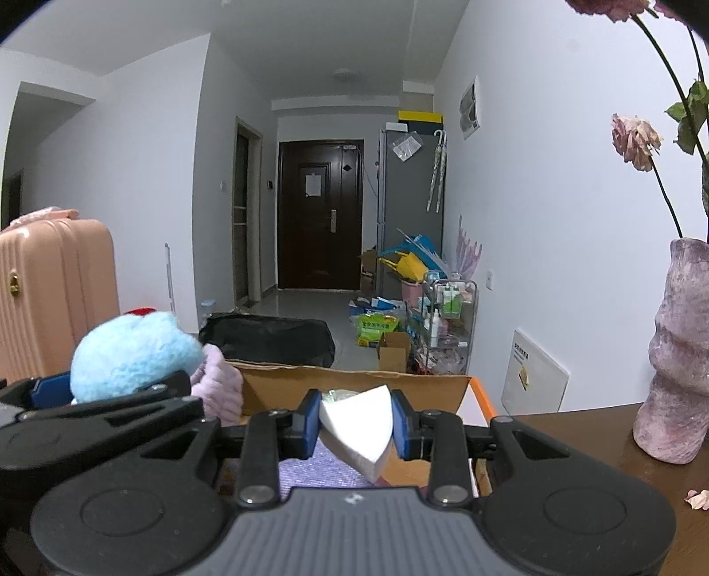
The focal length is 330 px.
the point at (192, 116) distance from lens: 1.99 metres
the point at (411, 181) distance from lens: 2.53 metres
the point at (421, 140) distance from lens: 2.41 metres
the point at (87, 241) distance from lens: 0.27 metres
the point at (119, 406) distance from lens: 0.09 metres
